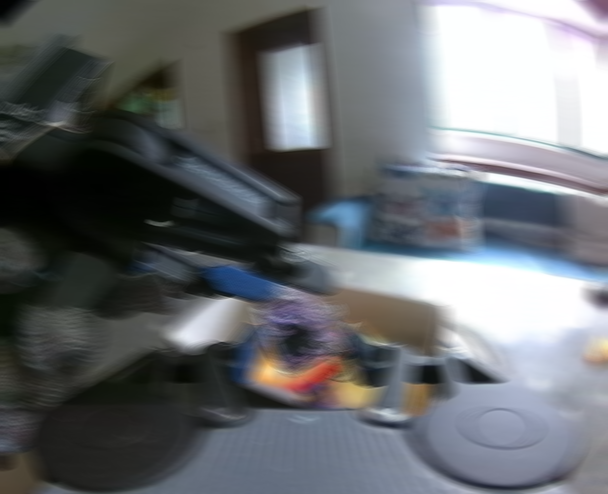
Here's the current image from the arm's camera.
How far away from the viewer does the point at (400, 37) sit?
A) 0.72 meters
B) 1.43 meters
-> B
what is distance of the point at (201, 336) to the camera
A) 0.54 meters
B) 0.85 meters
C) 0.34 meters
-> C
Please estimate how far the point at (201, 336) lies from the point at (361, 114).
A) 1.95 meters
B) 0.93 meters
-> A
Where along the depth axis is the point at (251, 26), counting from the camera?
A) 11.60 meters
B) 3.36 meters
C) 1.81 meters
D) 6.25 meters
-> C
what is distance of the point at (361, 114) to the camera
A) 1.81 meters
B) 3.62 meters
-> A
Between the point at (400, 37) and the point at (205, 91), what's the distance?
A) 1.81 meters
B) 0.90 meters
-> A
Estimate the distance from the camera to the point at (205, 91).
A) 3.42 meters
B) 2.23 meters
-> B
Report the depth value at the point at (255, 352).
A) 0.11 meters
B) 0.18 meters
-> A
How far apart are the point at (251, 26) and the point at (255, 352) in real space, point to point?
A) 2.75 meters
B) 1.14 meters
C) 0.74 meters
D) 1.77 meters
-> A
